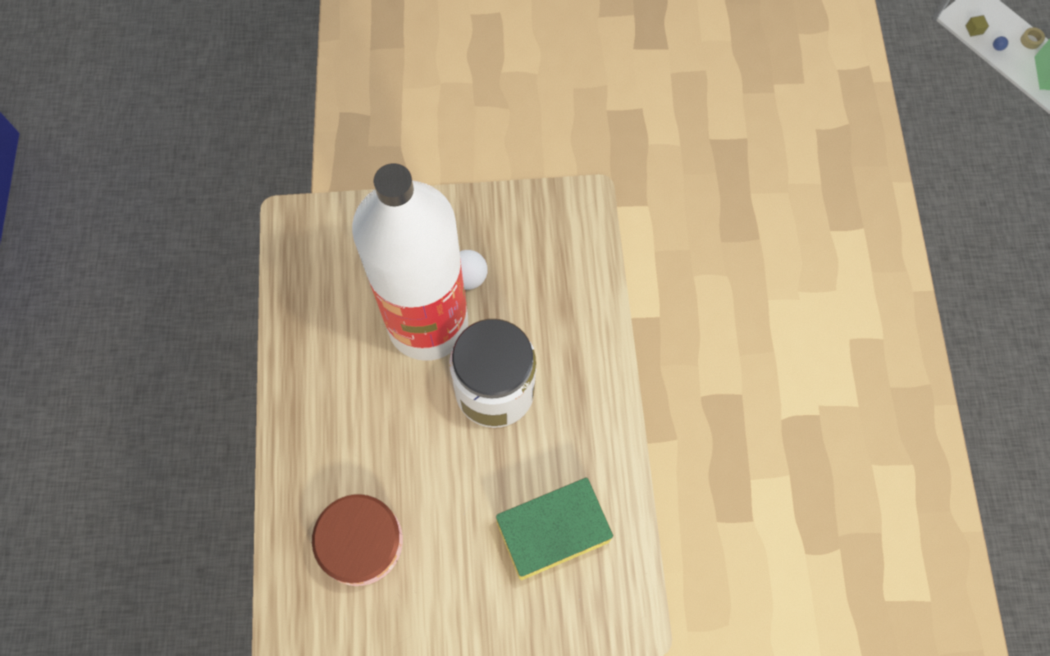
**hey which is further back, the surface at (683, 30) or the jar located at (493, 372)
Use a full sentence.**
Comparing the surface at (683, 30) with the jar located at (493, 372), the object at greater depth is the surface at (683, 30).

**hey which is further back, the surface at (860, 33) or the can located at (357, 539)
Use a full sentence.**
Comparing the surface at (860, 33) with the can located at (357, 539), the object at greater depth is the surface at (860, 33).

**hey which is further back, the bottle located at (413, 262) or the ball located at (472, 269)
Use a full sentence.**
Comparing the bottle located at (413, 262) with the ball located at (472, 269), the object at greater depth is the ball.

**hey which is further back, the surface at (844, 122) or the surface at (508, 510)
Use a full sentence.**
Comparing the surface at (844, 122) with the surface at (508, 510), the object at greater depth is the surface at (844, 122).

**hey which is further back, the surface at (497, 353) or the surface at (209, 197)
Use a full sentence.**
Comparing the surface at (497, 353) with the surface at (209, 197), the object at greater depth is the surface at (209, 197).

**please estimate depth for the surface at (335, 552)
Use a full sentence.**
The z-distance from the camera to the surface at (335, 552) is 35.4 in.

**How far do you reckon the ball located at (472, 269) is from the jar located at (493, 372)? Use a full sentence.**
A straight line from the ball located at (472, 269) to the jar located at (493, 372) would be 6.3 in long.

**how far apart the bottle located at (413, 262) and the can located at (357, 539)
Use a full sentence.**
The distance separating the bottle located at (413, 262) and the can located at (357, 539) is roughly 11.6 in.

